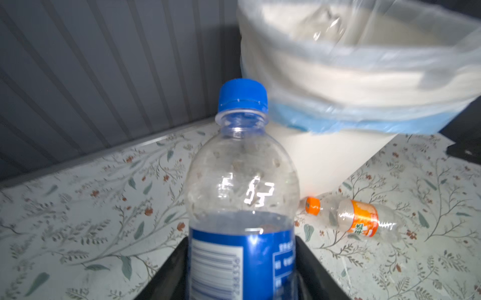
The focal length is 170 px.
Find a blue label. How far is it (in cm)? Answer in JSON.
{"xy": [239, 267], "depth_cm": 6.3}
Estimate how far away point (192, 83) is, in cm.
44.2
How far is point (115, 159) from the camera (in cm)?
40.7
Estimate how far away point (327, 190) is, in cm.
33.5
